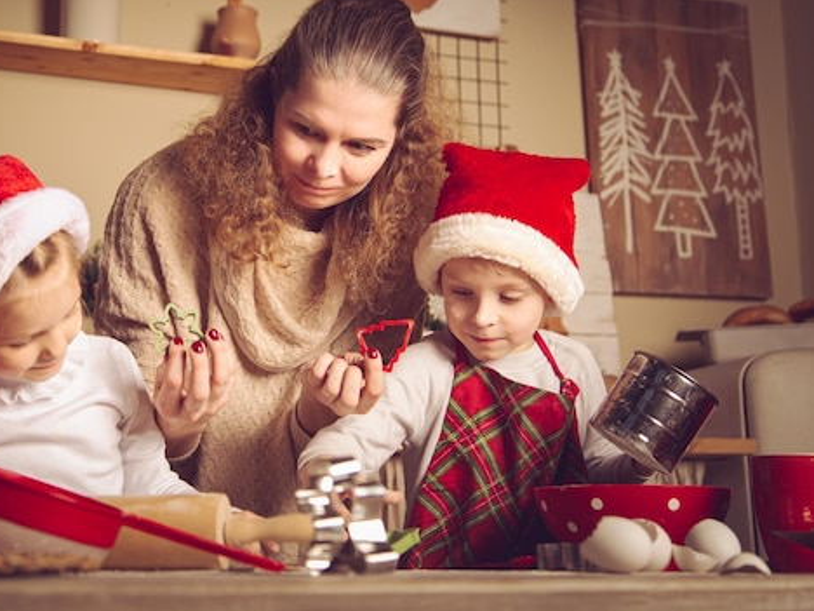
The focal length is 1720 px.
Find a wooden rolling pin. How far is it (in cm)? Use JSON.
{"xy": [199, 523], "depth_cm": 182.5}
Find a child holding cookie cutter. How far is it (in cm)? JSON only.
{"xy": [489, 369], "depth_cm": 264.7}
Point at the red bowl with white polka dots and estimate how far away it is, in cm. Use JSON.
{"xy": [630, 505], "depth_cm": 199.8}
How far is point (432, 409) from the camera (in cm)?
261.9
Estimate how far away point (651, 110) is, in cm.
508.4
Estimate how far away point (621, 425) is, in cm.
224.4
